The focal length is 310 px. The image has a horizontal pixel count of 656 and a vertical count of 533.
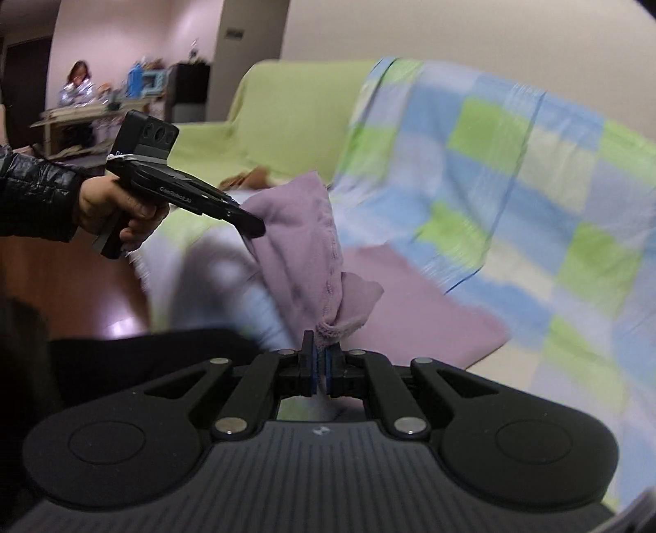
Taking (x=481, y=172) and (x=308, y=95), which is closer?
(x=481, y=172)

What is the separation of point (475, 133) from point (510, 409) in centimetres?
58.3

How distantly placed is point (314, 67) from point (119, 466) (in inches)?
47.76

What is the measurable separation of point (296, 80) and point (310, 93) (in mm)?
124

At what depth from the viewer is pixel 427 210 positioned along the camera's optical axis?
549 mm

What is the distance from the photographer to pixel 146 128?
0.251m

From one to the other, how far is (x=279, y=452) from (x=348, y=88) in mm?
1030

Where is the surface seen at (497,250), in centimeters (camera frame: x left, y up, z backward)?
(-29.4, 3.5, -45.8)

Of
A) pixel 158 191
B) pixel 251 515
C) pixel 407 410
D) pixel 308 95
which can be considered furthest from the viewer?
pixel 308 95

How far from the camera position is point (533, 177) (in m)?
0.439

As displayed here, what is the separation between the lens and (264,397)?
2.72 inches

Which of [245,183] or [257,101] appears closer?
[245,183]

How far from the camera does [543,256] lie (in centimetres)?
42.9

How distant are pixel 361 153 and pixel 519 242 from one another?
0.505m

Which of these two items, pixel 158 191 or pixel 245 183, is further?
pixel 245 183

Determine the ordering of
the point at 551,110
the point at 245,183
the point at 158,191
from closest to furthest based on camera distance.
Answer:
the point at 158,191, the point at 551,110, the point at 245,183

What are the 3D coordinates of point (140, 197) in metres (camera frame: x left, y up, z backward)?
(0.164, 0.066, -0.236)

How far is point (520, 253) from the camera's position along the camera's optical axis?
0.444 m

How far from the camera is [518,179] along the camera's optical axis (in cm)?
45.7

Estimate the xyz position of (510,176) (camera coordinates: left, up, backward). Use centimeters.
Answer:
(-34.3, 17.2, -46.5)

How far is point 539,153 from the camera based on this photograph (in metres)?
0.426

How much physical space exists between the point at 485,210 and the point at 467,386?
504 millimetres

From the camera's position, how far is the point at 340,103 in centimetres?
88.8
